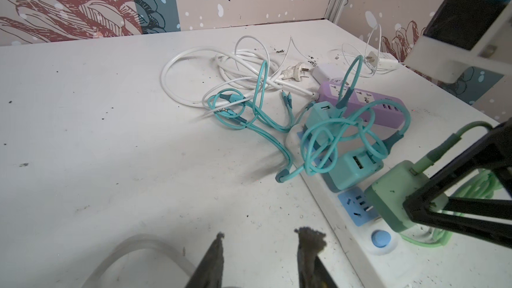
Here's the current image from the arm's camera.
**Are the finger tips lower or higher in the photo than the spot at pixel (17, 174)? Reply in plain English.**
The finger tips are lower in the photo.

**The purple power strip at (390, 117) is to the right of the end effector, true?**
Yes

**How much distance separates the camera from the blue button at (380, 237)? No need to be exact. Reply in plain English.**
Depth: 193 millimeters.

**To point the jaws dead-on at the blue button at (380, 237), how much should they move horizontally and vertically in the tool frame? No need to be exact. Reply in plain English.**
Go 120 millimeters to the right and 83 millimeters down.

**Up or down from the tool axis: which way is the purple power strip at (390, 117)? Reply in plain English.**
The gripper should go down.

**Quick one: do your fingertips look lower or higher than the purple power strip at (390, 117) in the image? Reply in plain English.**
The fingertips are lower in the image.

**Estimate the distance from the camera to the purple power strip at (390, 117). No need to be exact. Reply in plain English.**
Close to 352 millimeters.

